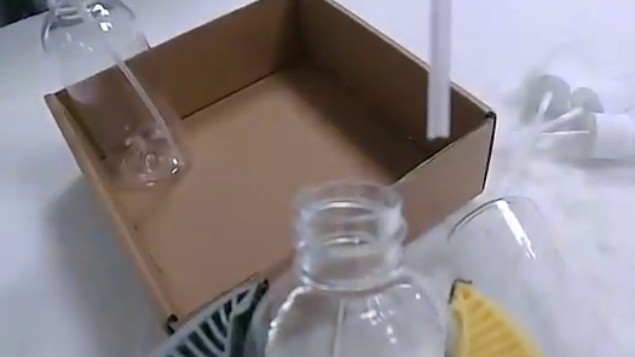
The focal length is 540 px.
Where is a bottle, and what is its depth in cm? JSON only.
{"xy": [92, 35], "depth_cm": 23.2}
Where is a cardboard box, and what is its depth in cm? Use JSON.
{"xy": [292, 96], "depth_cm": 32.9}
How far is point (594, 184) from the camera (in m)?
0.275
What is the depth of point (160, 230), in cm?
27.3
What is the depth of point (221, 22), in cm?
30.1
